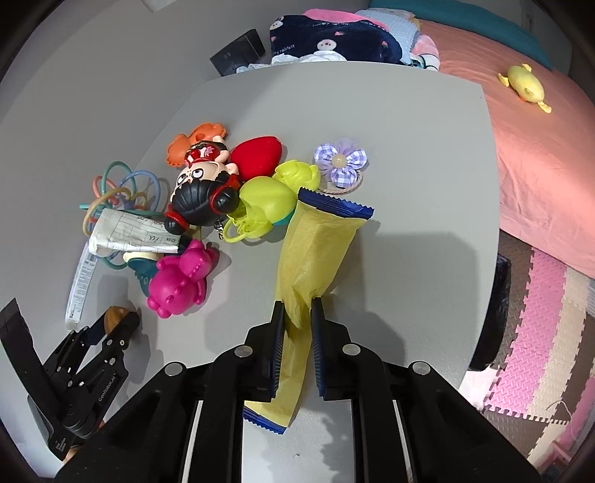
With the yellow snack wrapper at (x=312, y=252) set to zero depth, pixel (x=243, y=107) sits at 6 inches.
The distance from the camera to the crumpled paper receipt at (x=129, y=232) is 6 inches.
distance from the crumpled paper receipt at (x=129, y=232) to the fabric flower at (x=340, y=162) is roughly 7 inches
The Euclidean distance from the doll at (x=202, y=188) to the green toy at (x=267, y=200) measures 2 inches.
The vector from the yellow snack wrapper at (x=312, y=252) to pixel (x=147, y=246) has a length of 5 inches.
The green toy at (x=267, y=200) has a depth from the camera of 6 inches.
